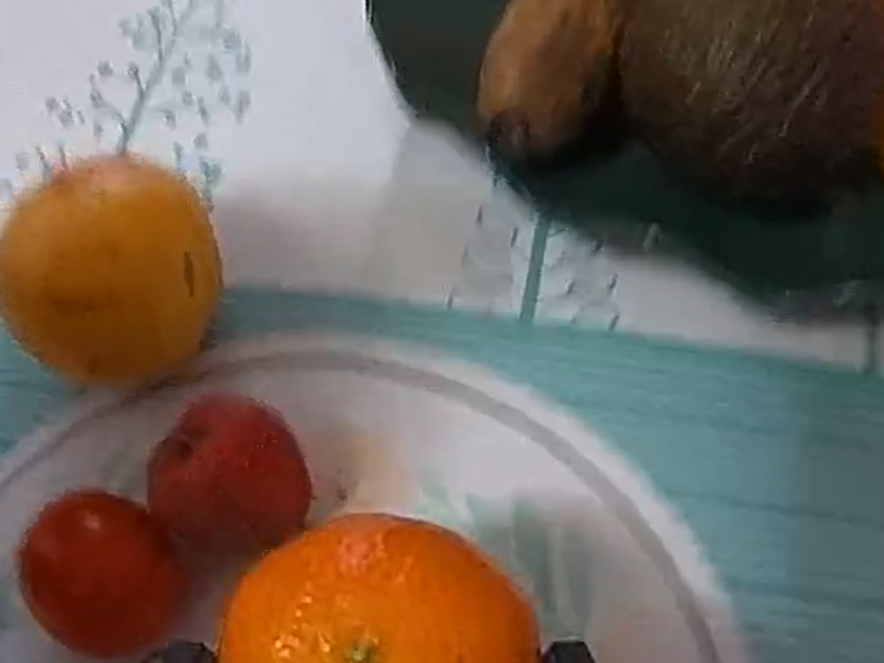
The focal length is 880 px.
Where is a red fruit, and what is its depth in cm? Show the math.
Position in the image: (226, 474)
Opposite edges: (148, 471), (307, 471)
Span in the image = 307 - 148 = 159 px
Actual span ≈ 3.2 cm
Distance from the camera = focal length × actual span / span in the image = 880 × 3.2 / 159 = 17.7 cm
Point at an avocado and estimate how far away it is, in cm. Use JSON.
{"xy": [759, 46], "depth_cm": 15.2}
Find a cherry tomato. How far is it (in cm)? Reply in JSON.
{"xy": [98, 564], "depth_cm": 16.4}
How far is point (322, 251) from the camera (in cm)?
21.7
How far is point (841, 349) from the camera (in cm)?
17.8
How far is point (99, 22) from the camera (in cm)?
28.7
